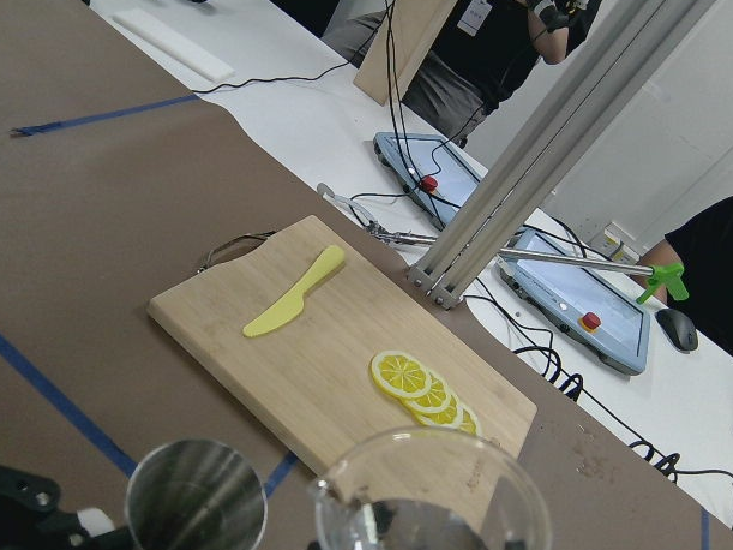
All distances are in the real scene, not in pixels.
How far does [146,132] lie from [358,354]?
35.4 centimetres

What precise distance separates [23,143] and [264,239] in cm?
24.4

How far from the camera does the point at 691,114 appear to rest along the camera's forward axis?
6.905 feet

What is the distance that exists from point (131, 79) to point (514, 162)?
1.564 ft

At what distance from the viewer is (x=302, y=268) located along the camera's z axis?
56.5 centimetres

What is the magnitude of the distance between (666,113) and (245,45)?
5.723 feet

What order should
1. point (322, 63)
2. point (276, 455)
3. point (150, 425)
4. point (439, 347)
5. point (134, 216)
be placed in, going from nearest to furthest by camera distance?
point (150, 425)
point (276, 455)
point (134, 216)
point (439, 347)
point (322, 63)

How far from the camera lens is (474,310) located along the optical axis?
0.88 m

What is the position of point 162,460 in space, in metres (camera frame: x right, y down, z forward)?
(-0.072, 0.066, 0.199)

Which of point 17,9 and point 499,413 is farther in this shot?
point 17,9

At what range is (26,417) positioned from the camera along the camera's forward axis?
0.37 m

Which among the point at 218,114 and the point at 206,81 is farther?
the point at 206,81

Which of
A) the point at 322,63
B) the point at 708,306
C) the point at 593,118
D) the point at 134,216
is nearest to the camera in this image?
the point at 593,118

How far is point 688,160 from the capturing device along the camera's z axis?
85.63 inches

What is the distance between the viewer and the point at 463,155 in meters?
1.25

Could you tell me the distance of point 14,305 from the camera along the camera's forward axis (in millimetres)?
417

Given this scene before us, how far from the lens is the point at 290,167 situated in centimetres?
91.1

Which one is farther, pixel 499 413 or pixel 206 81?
pixel 206 81

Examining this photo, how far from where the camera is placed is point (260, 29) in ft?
4.07

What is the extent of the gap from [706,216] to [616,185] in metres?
0.91

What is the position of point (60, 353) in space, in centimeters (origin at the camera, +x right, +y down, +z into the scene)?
(-22.4, 5.8, 40.9)

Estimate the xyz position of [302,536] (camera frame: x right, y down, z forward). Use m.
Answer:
(-0.045, 0.187, 0.400)

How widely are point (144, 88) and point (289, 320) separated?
1.265 feet
